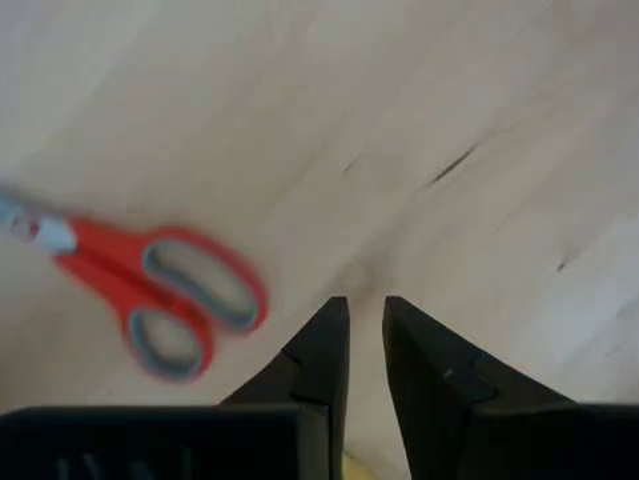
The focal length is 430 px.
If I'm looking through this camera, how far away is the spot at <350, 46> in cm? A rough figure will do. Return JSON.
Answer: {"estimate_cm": 20}
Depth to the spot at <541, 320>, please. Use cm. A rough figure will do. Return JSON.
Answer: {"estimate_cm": 25}
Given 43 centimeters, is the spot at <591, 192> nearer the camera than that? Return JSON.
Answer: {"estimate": true}
